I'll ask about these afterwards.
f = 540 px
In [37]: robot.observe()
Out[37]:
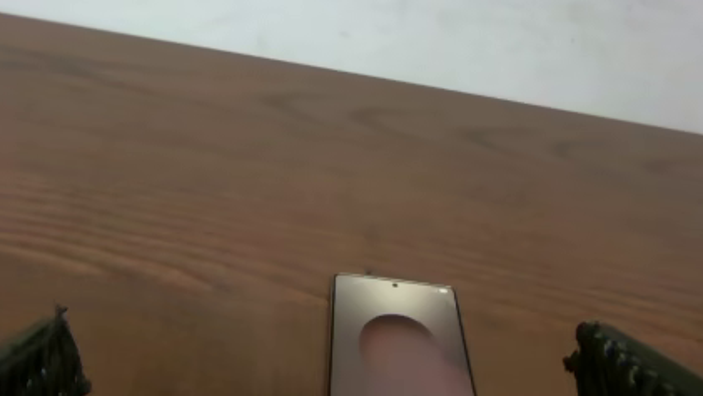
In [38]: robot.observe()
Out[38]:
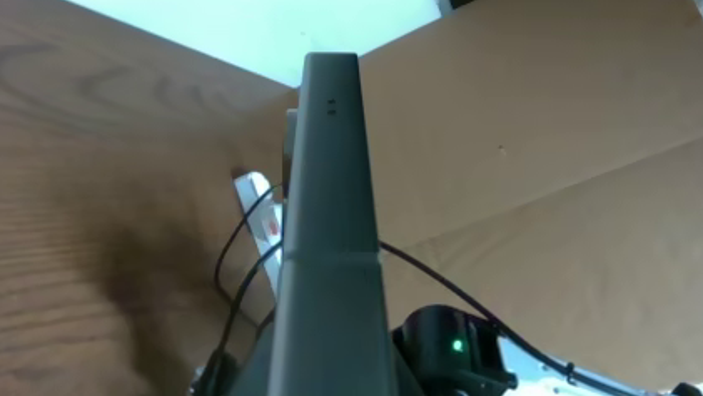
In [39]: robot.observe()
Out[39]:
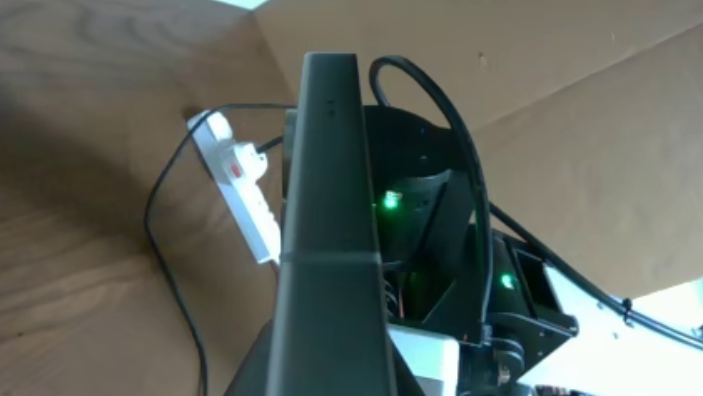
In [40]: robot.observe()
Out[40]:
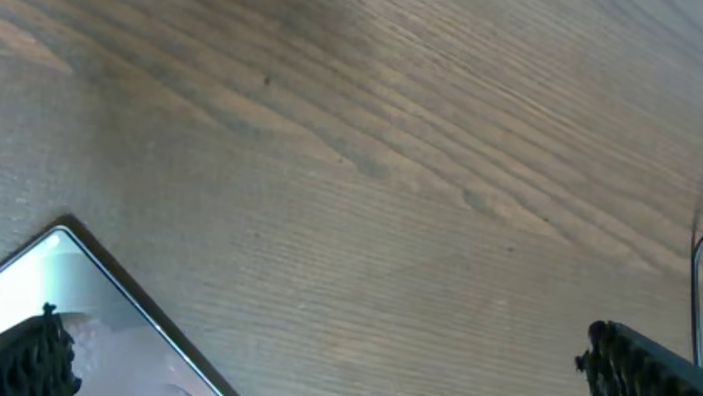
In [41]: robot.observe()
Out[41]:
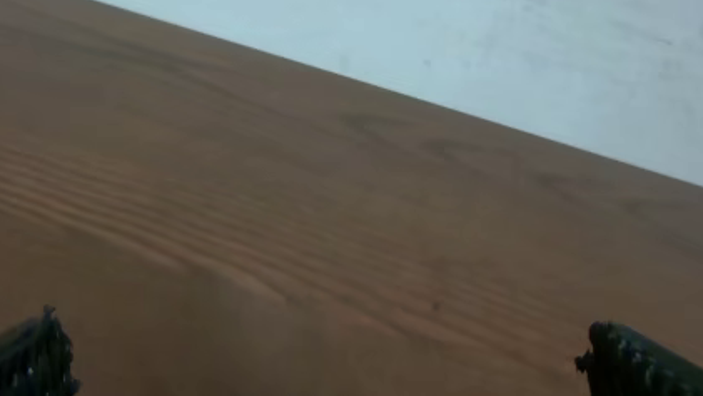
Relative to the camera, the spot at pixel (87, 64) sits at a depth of 48.2 cm.
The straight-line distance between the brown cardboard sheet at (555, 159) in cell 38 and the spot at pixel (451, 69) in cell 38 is 26.3 cm.
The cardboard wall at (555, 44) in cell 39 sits 91.5 cm from the camera.
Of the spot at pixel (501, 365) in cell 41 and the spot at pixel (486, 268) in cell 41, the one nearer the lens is the spot at pixel (501, 365) in cell 41.
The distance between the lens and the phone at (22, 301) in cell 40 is 24.1 cm.
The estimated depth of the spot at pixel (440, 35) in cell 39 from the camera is 95.9 cm.
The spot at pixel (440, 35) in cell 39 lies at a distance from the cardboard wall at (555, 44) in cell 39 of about 19.7 cm.
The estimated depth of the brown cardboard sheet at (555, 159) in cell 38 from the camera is 102.1 cm.
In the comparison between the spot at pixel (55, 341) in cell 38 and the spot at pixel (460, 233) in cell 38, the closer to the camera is the spot at pixel (55, 341) in cell 38.
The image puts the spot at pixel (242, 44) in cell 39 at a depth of 95.8 cm.
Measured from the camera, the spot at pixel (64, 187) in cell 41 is 34.9 cm away.
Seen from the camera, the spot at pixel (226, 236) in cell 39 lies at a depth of 66.0 cm.
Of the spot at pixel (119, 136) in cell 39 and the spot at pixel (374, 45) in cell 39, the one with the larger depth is the spot at pixel (374, 45) in cell 39.
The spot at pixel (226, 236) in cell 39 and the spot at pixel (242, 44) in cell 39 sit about 44.2 cm from each other.
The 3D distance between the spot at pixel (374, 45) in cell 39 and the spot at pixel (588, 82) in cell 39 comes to 37.9 cm.
